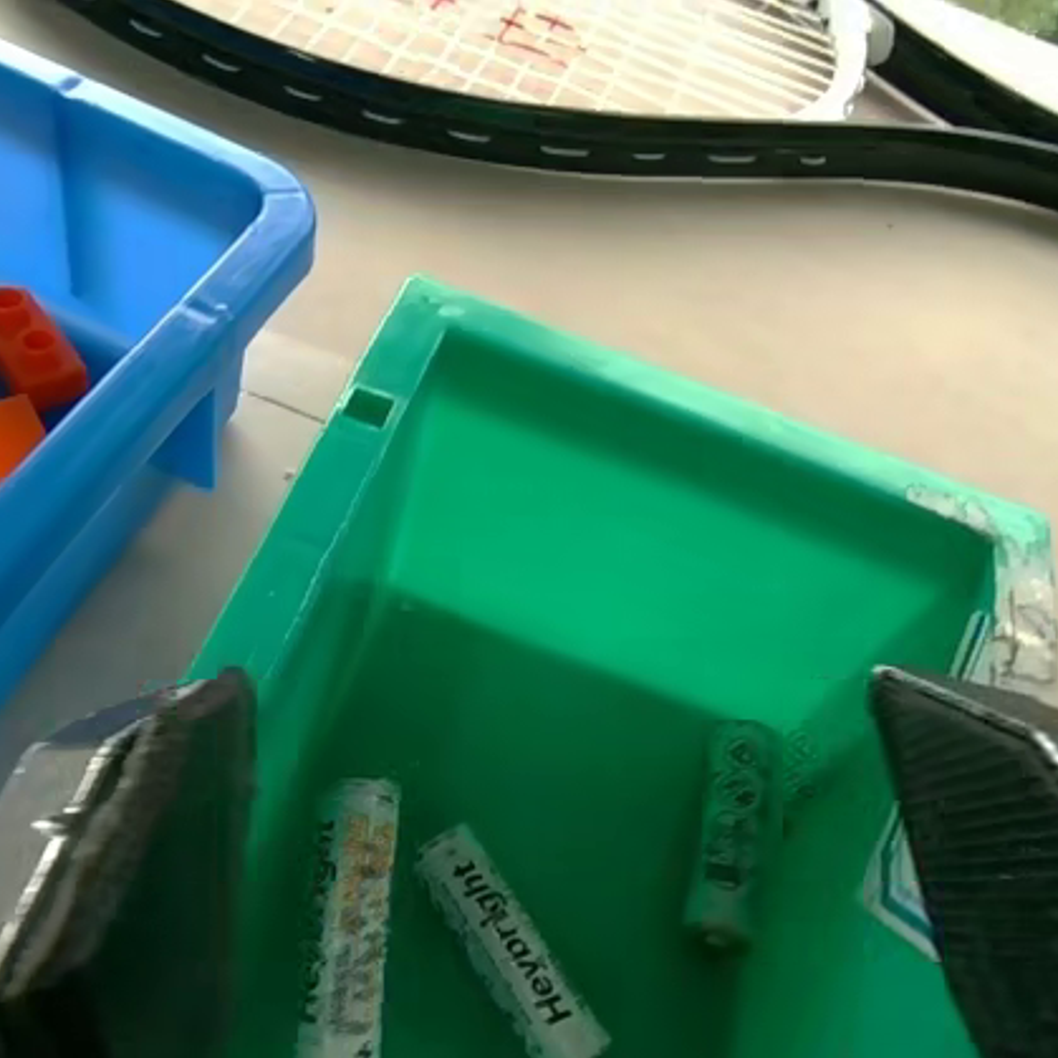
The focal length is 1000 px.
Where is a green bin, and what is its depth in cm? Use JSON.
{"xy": [546, 559], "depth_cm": 21.1}
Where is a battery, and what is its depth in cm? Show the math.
Position in the image: (523, 978)
Edge pixels: (478, 974), (540, 935)
Apparent span = sqrt((540 - 478)^2 + (974 - 935)^2) = 73 px
True span: about 1.4 cm
Distance = focal length * true span / apparent span = 1000 * 1.4 / 73 = 19.2 cm
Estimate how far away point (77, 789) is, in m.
0.07
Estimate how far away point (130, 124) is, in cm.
20.7
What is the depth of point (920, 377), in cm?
33.0
